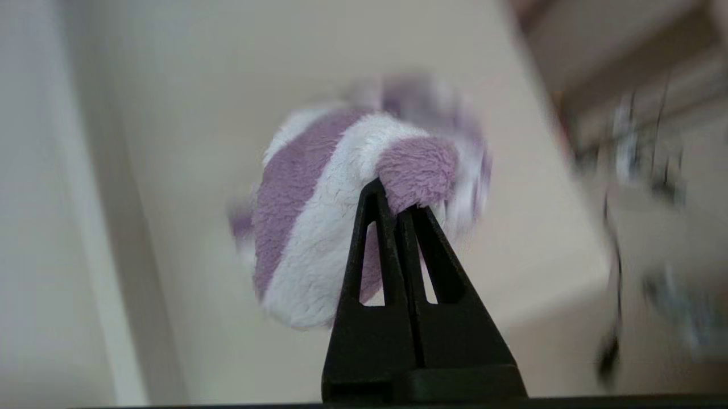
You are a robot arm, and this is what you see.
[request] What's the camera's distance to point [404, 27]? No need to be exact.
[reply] 0.35 m
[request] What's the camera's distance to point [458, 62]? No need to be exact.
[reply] 0.35 m
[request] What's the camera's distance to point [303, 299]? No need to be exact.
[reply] 0.14 m
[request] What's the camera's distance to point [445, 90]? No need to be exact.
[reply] 0.34 m
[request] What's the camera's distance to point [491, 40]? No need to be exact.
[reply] 0.36 m
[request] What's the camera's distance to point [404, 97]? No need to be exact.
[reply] 0.33 m
